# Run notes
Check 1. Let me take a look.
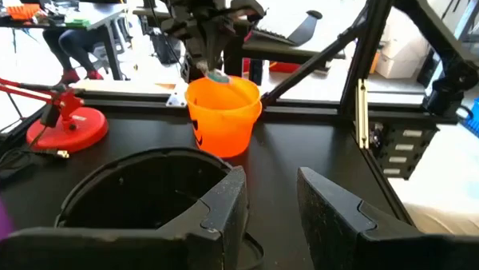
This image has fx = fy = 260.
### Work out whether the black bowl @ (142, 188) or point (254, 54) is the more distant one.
point (254, 54)

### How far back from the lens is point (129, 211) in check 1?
12.6 in

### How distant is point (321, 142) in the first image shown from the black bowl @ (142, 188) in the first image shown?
15.2 in

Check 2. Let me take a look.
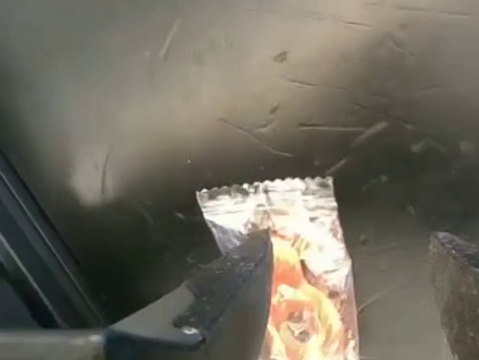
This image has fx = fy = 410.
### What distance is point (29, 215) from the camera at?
5.9 in

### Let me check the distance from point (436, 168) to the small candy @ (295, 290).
2.3 in

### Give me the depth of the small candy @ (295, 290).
5.0 in

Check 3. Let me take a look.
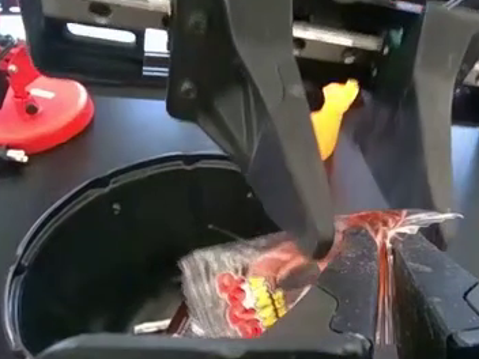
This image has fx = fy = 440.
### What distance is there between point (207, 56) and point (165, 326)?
11.0 in

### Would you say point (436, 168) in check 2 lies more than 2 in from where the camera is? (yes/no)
yes

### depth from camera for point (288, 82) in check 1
23.0 in

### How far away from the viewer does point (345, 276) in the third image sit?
3.0 in

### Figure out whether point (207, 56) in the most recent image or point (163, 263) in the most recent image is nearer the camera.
point (207, 56) in the most recent image

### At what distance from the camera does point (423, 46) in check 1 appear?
109.9 in

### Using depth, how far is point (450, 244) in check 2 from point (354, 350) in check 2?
2.4 in

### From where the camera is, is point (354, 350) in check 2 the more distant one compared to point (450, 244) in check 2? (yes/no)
yes

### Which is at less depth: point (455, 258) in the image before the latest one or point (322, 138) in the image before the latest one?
point (455, 258) in the image before the latest one

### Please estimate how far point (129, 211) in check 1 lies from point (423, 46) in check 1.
135.4 in

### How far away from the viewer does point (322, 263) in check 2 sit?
4.9 in

